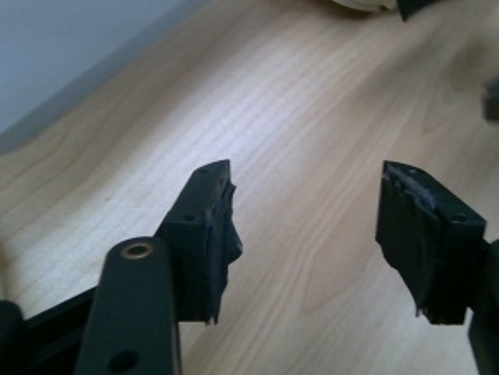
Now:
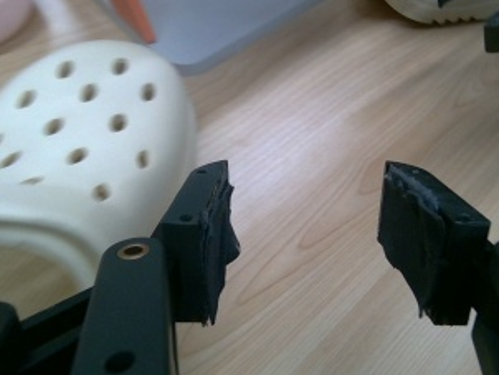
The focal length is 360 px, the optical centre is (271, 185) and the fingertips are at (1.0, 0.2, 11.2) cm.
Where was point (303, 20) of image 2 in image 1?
[191, 29]
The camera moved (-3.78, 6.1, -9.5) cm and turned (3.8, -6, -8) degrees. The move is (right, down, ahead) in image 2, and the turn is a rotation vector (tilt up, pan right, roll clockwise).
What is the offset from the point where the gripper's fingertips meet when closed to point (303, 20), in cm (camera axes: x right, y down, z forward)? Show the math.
In image 1: (191, 29)
Lens distortion: small
Corrected for the turn = (191, 29) rotated by (-3.8, 6, 8) degrees = (251, 52)
Shift in x = 251 - 303 = -52 px
Pixels from centre = 251 - 271 = -20 px
Depth = (focal length * move right - pixels from centre * move ahead) / shift = (360 * (-3.78) - (-20) * (-9.5)) / (-52) = (-1360.8 - 190) / (-52) = -1550.8 / (-52) = 29.8 cm
Right of the camera = (x - centre x) * depth / focal length = (303 - 271) * 29.8 / 360 = 2.6 cm
Down from the camera = (y - centre y) * depth / focal length = (20 - 185) * 29.8 / 360 = -13.7 cm
Offset = (right, down, depth) - fingertips = (2.6, -13.7, 29.8) - (1.0, 0.2, 11.2) = (1.6, -13.9, 18.6) cm
Between the fingers? no
